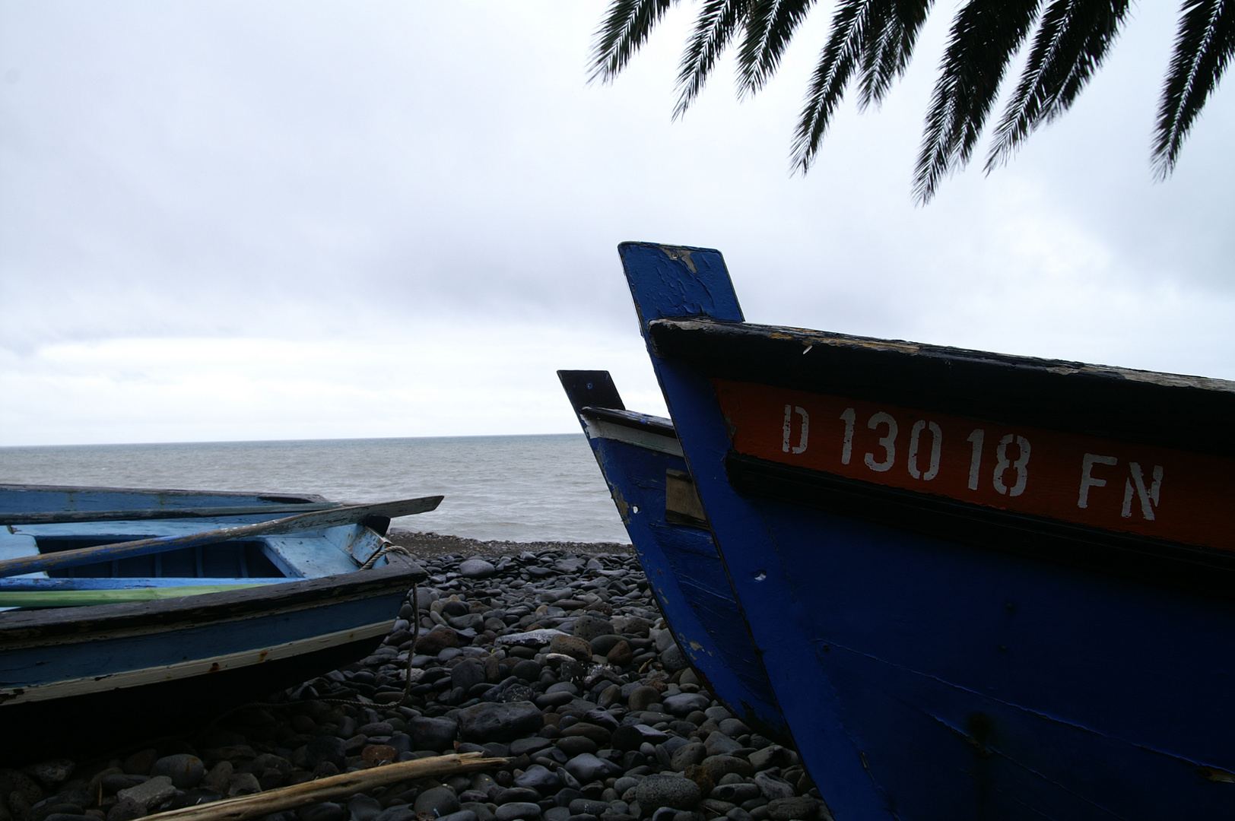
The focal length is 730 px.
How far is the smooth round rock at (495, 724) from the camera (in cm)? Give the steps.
Edge pixels: (459, 723), (542, 720)
Actual size ≈ 35.4 cm
Size in the image = √((542 - 459)² + (723 - 720)²) = 83 px
Depth = focal length × actual size / size in the image = 730 × 35.4 / 83 = 311.3 cm
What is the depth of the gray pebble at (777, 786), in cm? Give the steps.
Edge pixels: (755, 775), (795, 796)
Actual size ≈ 16.1 cm
Size in the image = √((795 - 755)² + (796 - 775)²) = 45 px
Depth = focal length × actual size / size in the image = 730 × 16.1 / 45 = 261.2 cm
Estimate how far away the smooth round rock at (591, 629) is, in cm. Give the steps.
Edge pixels: (574, 625), (614, 633)
Actual size ≈ 25.1 cm
Size in the image = √((614 - 574)² + (633 - 625)²) = 41 px
Depth = focal length × actual size / size in the image = 730 × 25.1 / 41 = 446.9 cm
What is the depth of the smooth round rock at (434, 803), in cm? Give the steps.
Edge pixels: (413, 809), (456, 796)
Actual size ≈ 15.1 cm
Size in the image = √((456 - 413)² + (809 - 796)²) = 45 px
Depth = focal length × actual size / size in the image = 730 × 15.1 / 45 = 245.0 cm
